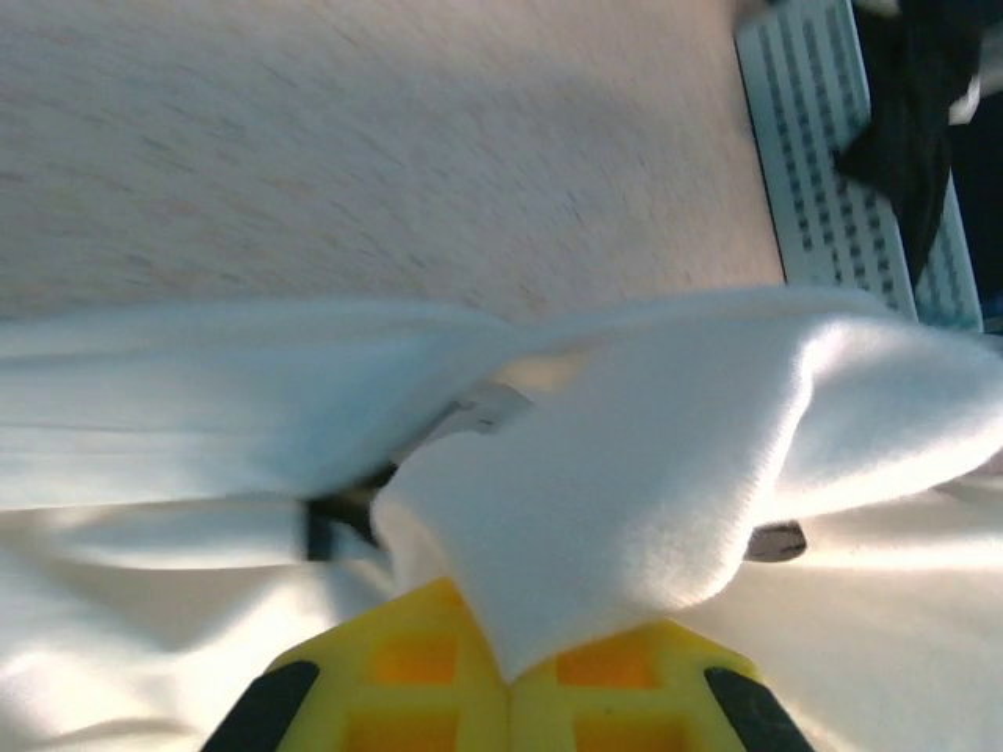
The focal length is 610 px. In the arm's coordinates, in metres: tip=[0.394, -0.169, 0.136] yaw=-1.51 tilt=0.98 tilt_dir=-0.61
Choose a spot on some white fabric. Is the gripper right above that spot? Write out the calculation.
White fabric: pixel (698, 419)
Going straight down, the gripper lands at: (237, 559)
Offset right in the picture ≈ -0.001 m
Offset up in the picture ≈ 0.024 m
Picture right, in the arm's axes = (cos(yaw), sin(yaw)) = (cos(-1.51), sin(-1.51)) = (0.061, -0.998)
Picture up, in the arm's axes = (-sin(yaw), cos(yaw)) = (0.998, 0.061)
Move = offset right × picture right + offset up × picture up = -0.001 × (0.061, -0.998) + 0.024 × (0.998, 0.061) = (0.024, 0.002) m
Target = tip + move = (0.394, -0.169) + (0.024, 0.002) = (0.418, -0.167) m
Distance to move = √(0.024² + 0.002²) = 0.024 m
Lined up (within 0.02 m)? 0.024 ≥ 0.02, so no
